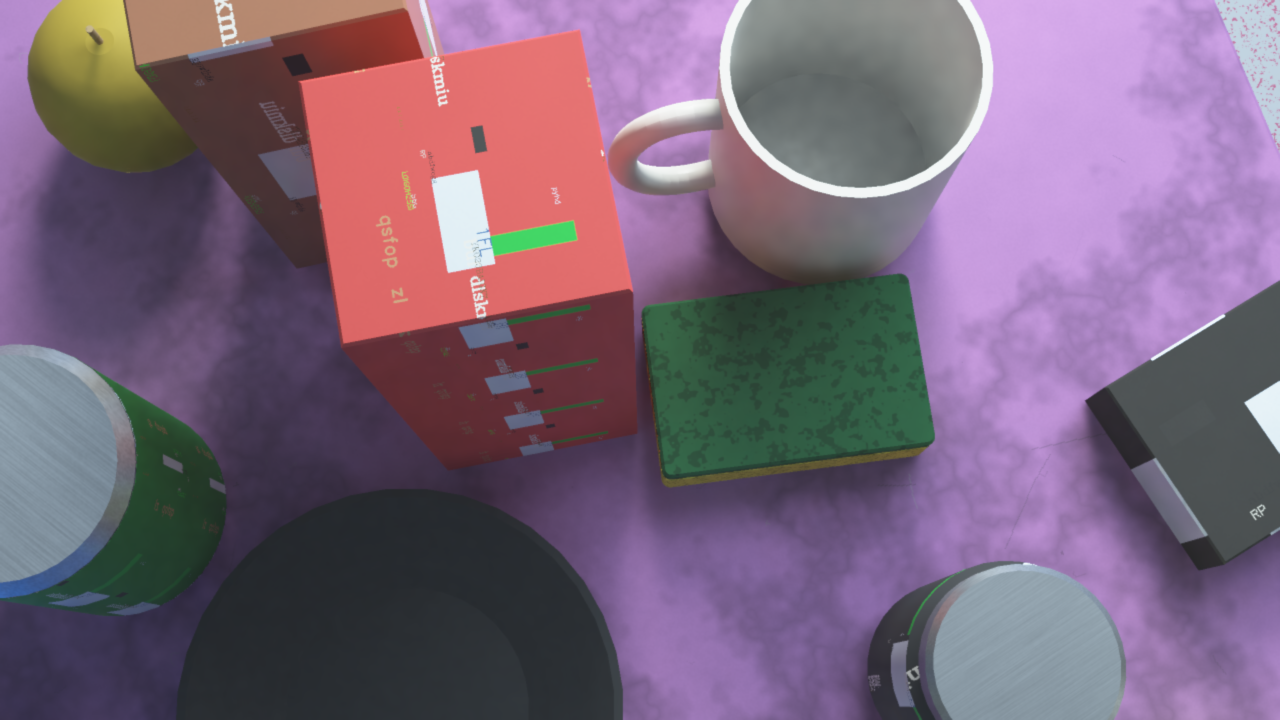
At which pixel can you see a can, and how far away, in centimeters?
[98, 491], 45.1 centimeters

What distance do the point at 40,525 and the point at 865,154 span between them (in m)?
0.312

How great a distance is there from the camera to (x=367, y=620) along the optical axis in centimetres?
54.8

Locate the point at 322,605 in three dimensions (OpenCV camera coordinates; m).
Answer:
(-0.110, 0.085, 0.547)

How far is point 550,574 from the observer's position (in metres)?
0.536

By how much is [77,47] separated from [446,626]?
0.764 feet

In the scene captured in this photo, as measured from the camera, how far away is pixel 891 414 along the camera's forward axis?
53.9cm

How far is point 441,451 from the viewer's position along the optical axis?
52.2 cm

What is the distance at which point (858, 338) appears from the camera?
1.786ft

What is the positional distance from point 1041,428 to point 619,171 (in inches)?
7.04

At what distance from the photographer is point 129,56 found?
53.1 centimetres

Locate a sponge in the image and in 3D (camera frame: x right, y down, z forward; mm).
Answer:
(786, 380), at (50, 7, 542)

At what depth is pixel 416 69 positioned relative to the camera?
379 millimetres

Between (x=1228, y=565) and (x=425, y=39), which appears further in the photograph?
(x=1228, y=565)

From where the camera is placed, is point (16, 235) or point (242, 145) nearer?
point (242, 145)

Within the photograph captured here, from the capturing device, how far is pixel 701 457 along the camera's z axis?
1.759ft

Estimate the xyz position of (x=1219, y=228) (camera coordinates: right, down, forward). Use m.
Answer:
(0.213, -0.048, 0.581)

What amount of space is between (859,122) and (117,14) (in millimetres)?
265
